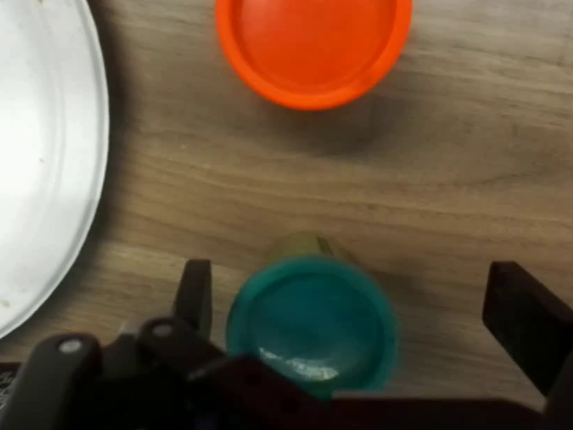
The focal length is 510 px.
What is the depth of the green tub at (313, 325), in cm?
14.9
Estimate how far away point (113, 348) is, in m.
0.116
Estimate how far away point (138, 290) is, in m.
0.213
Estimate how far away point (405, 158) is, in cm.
19.1
